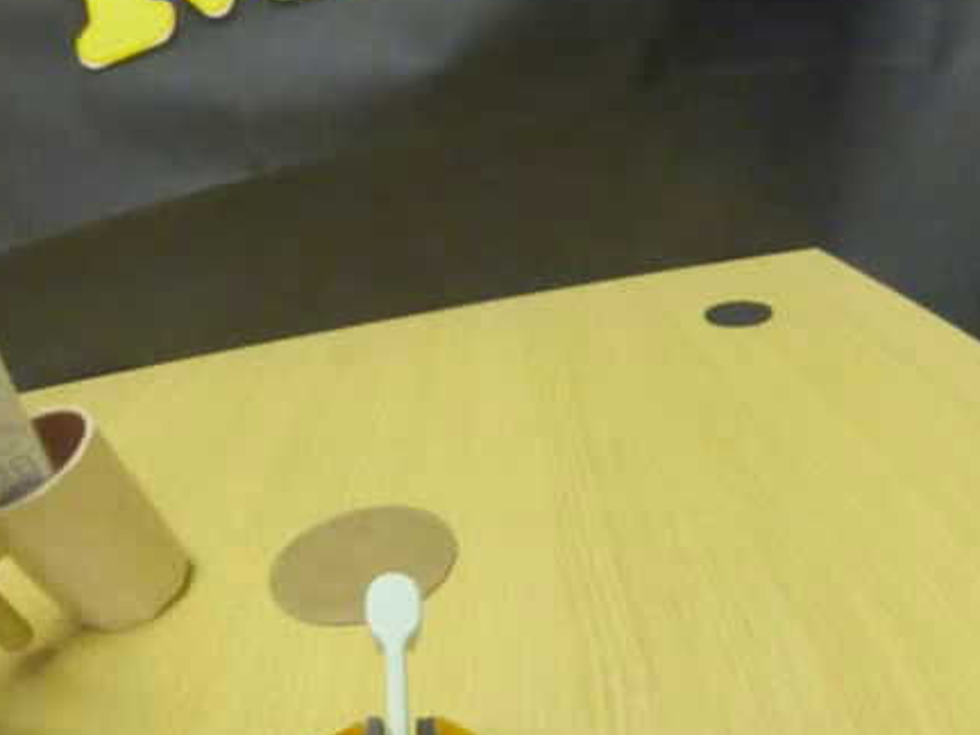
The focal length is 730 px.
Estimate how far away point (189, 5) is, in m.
0.561
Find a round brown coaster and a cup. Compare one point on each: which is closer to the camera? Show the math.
Round brown coaster: pixel (364, 545), depth ≈ 35.7 cm
Cup: pixel (91, 538), depth ≈ 30.8 cm
Comparison: 30.8 < 35.7
Answer: cup
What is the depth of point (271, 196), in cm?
64.2
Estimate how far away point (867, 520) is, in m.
0.272
